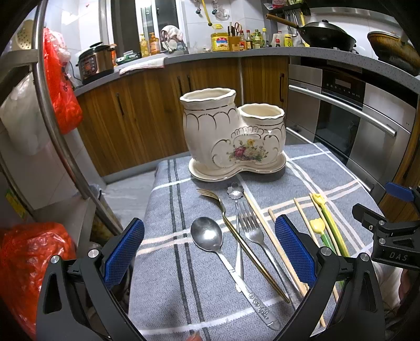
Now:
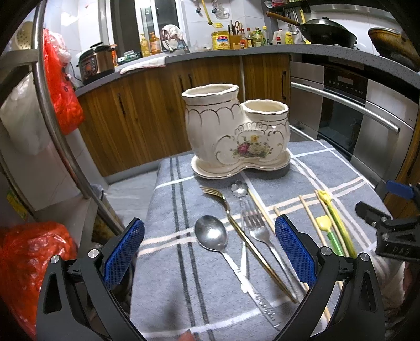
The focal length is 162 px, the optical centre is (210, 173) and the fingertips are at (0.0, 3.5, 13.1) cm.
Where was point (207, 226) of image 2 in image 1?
[203, 227]
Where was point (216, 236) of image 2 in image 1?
[211, 237]
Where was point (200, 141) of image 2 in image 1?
[197, 144]
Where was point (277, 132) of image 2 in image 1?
[273, 136]
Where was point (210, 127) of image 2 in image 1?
[207, 131]
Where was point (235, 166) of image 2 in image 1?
[231, 169]
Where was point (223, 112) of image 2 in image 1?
[219, 117]
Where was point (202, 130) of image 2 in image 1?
[199, 133]
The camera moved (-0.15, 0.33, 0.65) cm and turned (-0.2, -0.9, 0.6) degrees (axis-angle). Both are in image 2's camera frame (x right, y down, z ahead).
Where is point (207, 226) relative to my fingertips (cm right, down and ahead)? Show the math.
Match in image 1: (203, 227)
Lens distortion: small
Without the rotation = (203, 227) rotated by (0.2, 0.9, -0.6) degrees = (206, 226)
Disparity in x = 206 - 207 = -1 px, too small to triangulate
Depth ≈ 20.3 cm
Right of the camera ≈ -0.3 cm
Down from the camera ≈ 6.9 cm
Offset = (right, down, depth) - fingertips = (-0.3, 6.9, 20.3) - (0.0, 3.5, 13.1) = (-0.3, 3.4, 7.2) cm
Would the fingertips close on that exact spot? no
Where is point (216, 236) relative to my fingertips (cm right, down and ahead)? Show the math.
Match in image 1: (211, 237)
Lens distortion: small
Without the rotation = (211, 237) rotated by (0.2, 0.9, -0.6) degrees = (214, 236)
Disparity in x = 214 - 216 = -2 px, too small to triangulate
Depth ≈ 19.5 cm
Right of the camera ≈ 0.7 cm
Down from the camera ≈ 8.1 cm
Offset = (right, down, depth) - fingertips = (0.7, 8.1, 19.5) - (0.0, 3.5, 13.1) = (0.7, 4.6, 6.4) cm
Would the fingertips close on that exact spot? no
